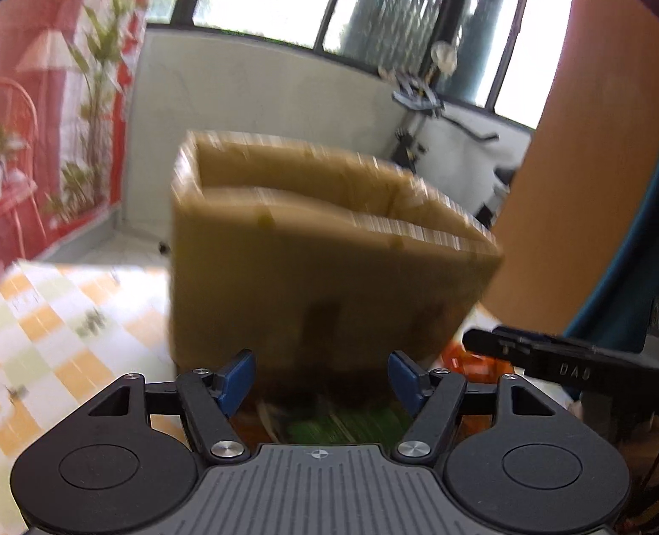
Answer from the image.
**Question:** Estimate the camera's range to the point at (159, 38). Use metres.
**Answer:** 0.960 m

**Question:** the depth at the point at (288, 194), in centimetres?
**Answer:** 34.7 cm

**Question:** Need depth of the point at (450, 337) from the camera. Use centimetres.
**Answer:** 29.7 cm

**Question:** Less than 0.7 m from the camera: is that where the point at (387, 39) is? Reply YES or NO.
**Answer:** NO

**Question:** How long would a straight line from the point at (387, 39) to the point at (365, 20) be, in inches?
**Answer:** 7.0 in

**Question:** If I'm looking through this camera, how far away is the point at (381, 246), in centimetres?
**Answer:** 19.5 cm

